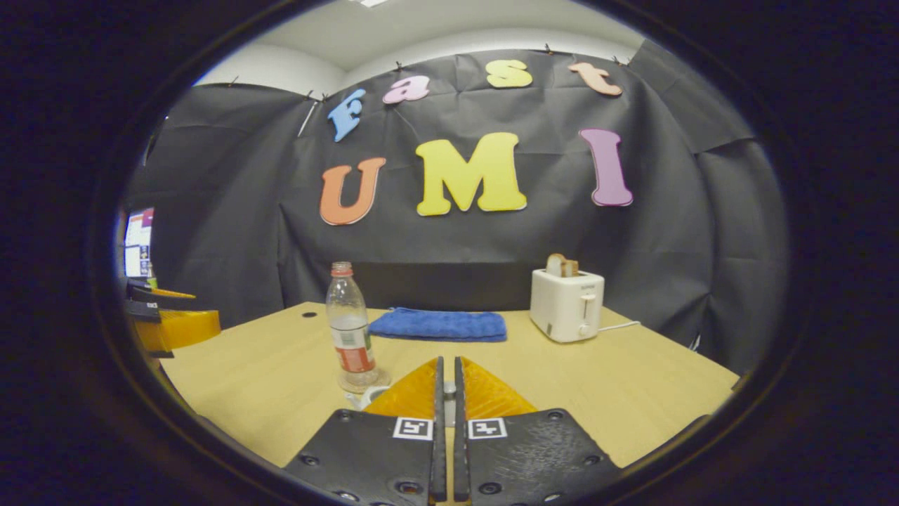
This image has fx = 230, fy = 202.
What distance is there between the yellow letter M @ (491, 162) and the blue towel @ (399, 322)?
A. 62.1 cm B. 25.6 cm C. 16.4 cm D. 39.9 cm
A. 62.1 cm
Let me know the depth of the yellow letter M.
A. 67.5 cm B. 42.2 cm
A. 67.5 cm
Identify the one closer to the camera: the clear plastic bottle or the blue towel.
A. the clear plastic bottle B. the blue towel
A. the clear plastic bottle
